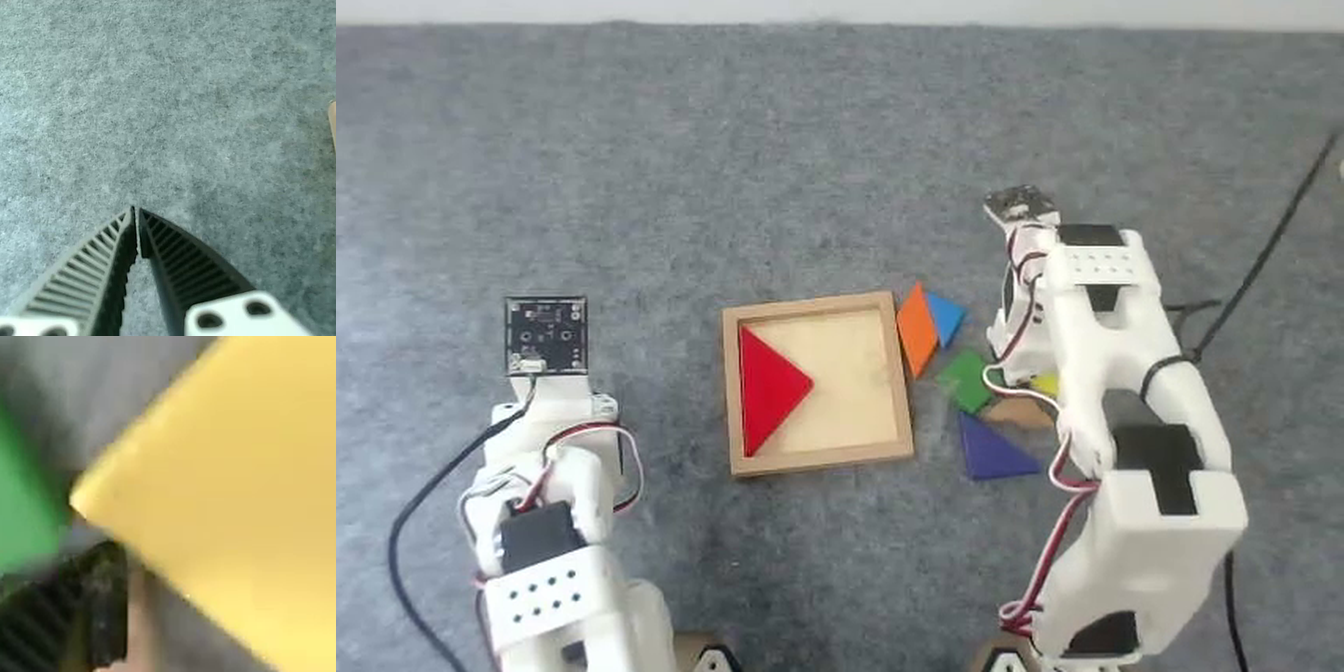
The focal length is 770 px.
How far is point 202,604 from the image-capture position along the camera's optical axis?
12.0cm

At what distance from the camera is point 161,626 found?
135 mm

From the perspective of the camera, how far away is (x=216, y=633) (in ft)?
0.44

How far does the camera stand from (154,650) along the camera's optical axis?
0.14 meters

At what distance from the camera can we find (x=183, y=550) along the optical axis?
0.379 ft

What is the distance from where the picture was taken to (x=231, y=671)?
13.8 centimetres

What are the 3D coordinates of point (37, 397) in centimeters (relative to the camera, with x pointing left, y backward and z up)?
(1.9, -11.2, 1.6)

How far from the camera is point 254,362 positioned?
0.10 m

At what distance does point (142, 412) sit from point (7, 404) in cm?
2.0

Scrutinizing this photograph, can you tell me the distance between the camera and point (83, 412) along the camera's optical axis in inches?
4.46

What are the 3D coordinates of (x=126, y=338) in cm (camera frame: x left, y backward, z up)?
(0.6, -10.6, 2.3)

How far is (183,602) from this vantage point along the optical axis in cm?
13.1

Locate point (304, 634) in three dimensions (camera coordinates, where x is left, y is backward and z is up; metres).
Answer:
(-0.021, -0.121, -0.020)
